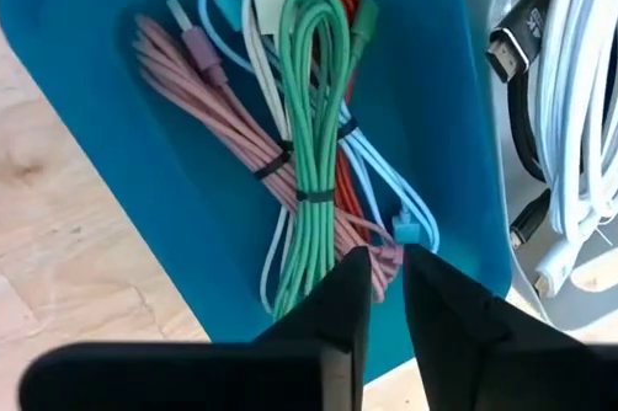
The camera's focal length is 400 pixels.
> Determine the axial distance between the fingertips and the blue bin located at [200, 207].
about 64 mm
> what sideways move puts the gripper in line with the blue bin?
74 mm left
